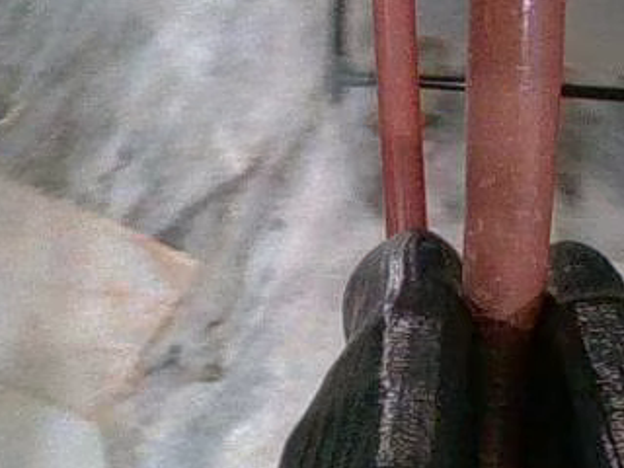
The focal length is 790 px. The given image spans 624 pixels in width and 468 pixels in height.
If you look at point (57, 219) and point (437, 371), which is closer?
point (437, 371)

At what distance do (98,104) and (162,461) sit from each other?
1.486 ft

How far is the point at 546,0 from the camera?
2.81 inches

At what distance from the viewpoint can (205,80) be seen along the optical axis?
40.80 inches

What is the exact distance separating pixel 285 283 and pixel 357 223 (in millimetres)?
113

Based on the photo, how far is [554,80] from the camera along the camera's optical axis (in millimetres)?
75

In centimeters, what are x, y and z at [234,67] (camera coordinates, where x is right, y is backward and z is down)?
(-9.7, -104.8, -21.4)

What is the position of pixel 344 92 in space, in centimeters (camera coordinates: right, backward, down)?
(4.3, -102.6, -18.0)

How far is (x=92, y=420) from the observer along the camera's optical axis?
0.827 metres

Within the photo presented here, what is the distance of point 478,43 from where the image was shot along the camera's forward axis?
0.241 ft

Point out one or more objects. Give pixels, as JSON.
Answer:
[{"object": "hanger", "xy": [519, 36]}]

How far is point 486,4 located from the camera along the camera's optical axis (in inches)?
2.83

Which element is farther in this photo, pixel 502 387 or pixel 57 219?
pixel 57 219

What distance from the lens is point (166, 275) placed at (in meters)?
0.903

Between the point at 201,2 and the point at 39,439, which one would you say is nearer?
the point at 39,439

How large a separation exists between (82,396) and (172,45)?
47.0cm

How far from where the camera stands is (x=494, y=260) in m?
0.077

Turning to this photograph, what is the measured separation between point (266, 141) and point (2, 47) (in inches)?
14.26
